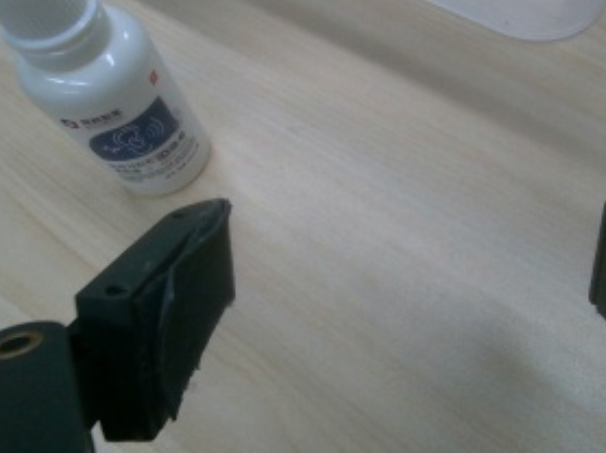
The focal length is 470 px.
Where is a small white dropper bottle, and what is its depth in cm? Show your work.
Pixel: (92, 70)
Edges: (29, 97), (117, 9)
Size in pixels = √((117 - 29)² + (97 - 9)²) = 124 px
Actual size ≈ 2.8 cm
Distance = focal length × actual size / size in pixels = 470 × 2.8 / 124 = 10.6 cm
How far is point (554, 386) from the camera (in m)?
0.124
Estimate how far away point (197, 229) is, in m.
0.082
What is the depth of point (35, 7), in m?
0.090
